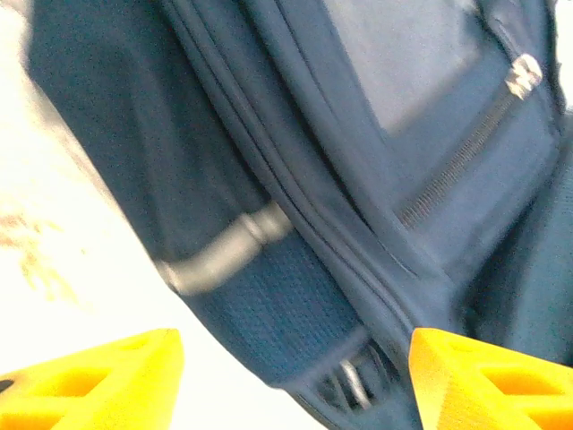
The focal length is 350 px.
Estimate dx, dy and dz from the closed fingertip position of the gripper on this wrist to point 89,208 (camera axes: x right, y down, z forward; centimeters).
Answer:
(-8.4, -3.8, 5.1)

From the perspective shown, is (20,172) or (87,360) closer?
(87,360)

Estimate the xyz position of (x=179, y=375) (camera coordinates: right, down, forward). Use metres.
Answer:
(-0.030, 0.043, 0.093)

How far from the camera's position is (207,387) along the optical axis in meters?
0.18

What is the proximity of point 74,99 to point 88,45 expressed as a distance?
22 mm

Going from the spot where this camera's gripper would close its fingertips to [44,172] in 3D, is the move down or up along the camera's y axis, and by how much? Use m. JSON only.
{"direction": "up", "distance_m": 0.052}

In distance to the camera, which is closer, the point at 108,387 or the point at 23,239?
the point at 108,387

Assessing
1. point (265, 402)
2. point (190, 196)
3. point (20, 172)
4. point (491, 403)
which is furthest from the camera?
point (265, 402)

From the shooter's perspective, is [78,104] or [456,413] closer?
[456,413]

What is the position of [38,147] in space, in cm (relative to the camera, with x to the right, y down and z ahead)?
(-9.6, -2.6, 13.2)

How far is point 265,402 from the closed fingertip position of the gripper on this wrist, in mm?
130

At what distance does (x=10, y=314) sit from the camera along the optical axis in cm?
12.8

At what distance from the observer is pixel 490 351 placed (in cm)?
7.5

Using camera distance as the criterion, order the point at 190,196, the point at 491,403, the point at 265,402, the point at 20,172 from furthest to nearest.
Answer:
the point at 265,402
the point at 190,196
the point at 20,172
the point at 491,403

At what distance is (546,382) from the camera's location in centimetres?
6.4

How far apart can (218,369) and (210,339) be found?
0.057 ft

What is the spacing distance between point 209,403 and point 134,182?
4.60 inches

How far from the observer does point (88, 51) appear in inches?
5.41

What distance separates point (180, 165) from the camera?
0.15 m

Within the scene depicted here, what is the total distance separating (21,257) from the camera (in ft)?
0.42

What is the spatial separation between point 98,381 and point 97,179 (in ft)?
0.32

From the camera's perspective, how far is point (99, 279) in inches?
5.75

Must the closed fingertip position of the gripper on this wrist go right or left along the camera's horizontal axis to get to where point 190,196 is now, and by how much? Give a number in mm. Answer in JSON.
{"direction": "left", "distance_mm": 47}

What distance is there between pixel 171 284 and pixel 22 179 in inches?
2.84

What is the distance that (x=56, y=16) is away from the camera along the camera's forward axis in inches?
5.21

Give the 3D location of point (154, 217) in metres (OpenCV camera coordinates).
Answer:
(-0.060, 0.001, 0.155)

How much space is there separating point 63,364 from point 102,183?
0.09 meters
